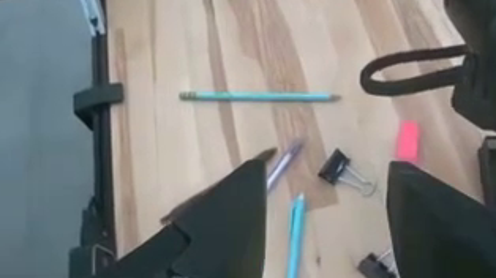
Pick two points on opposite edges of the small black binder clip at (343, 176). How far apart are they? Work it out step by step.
Real span ≈ 5.0 cm
Opposite edges: (327, 161), (363, 195)
Apparent span = sqrt((363 - 327)^2 + (195 - 161)^2) = 50 px
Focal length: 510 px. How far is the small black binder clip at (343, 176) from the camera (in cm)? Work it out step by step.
Depth = focal length * real span / apparent span = 510 * 5.0 / 50 = 51.0 cm
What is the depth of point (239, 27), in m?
0.651
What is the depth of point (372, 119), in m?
0.566
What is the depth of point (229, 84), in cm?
60.9
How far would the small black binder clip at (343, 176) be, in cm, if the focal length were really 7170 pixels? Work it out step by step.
Depth = focal length * real span / apparent span = 7170 * 5.0 / 50 = 717.0 cm
